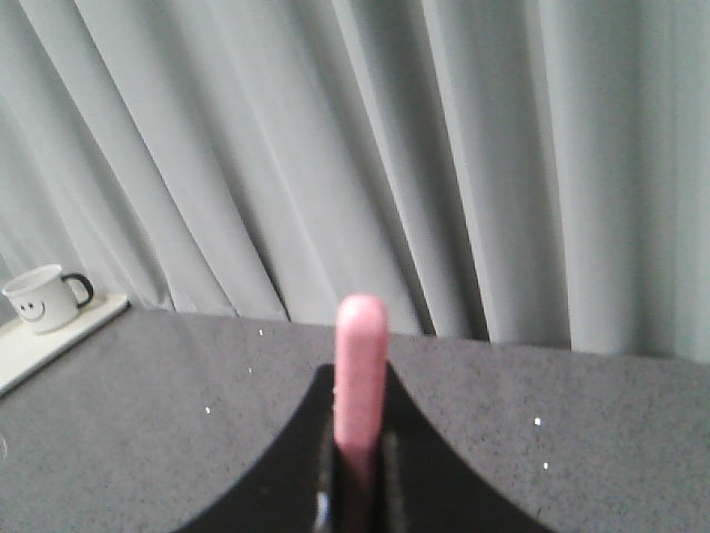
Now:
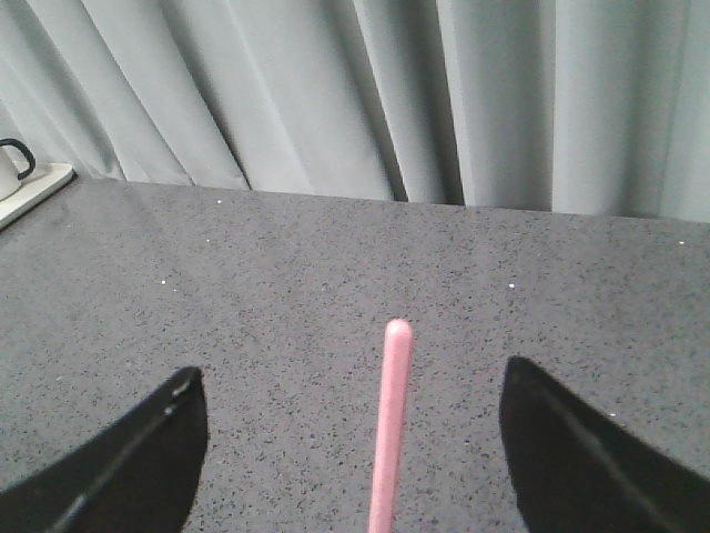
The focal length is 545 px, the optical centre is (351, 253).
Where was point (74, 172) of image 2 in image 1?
[129, 303]
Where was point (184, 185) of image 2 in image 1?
[229, 317]
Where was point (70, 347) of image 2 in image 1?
[118, 472]
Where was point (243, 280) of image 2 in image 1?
[282, 409]
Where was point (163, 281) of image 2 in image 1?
[207, 409]
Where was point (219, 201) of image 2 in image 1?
[261, 332]
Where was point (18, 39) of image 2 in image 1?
[96, 190]
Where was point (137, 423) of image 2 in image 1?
on the gripper
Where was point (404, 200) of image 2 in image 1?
[432, 334]
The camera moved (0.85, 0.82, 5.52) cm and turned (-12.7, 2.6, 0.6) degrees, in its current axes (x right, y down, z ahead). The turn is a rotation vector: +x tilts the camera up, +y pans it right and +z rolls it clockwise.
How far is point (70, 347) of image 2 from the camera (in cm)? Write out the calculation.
Match in image 1: (118, 472)
Lens distortion: small
With the camera's turn undone = (118, 472) rotated by (12.7, -2.6, -0.6) degrees = (105, 346)
Disparity in x = 105 − 70 = 35 px
Pixels from centre = 105 − 351 = -246 px
Depth = (focal length × move right − pixels from centre × move ahead) ÷ disparity = (545 × 0.85 − (-246) × 5.52) ÷ 35 = (463.25 − (-1357.92)) ÷ 35 = 1821.17 ÷ 35 = 52.0 cm
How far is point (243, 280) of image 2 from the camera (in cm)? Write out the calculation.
Match in image 1: (282, 409)
Lens distortion: small
With the camera's turn undone = (282, 409) rotated by (12.7, -2.6, -0.6) degrees = (261, 286)
Disparity in x = 261 − 243 = 18 px
Pixels from centre = 261 − 351 = -90 px
Depth = (focal length × move right − pixels from centre × move ahead) ÷ disparity = (545 × 0.85 − (-90) × 5.52) ÷ 18 = (463.25 − (-496.8)) ÷ 18 = 960.05 ÷ 18 = 53.3 cm
